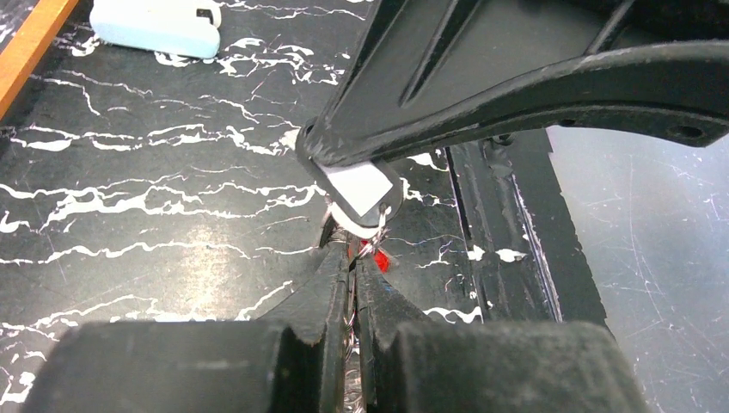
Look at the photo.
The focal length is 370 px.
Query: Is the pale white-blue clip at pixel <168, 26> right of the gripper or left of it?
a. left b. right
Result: a
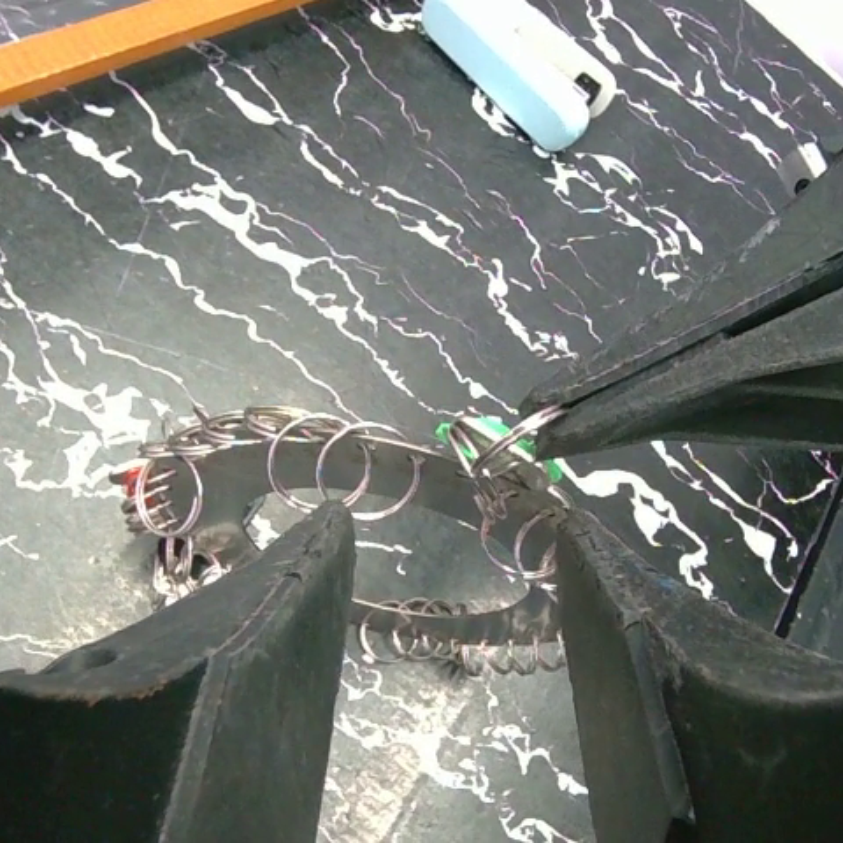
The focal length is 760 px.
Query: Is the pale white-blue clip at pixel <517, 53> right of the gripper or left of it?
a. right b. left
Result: a
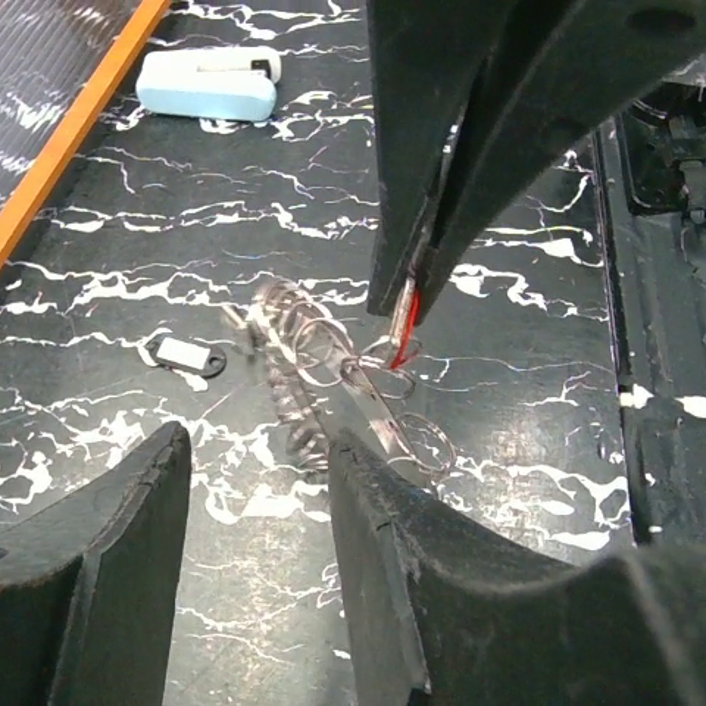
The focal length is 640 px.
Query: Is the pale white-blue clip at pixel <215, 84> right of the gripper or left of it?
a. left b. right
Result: a
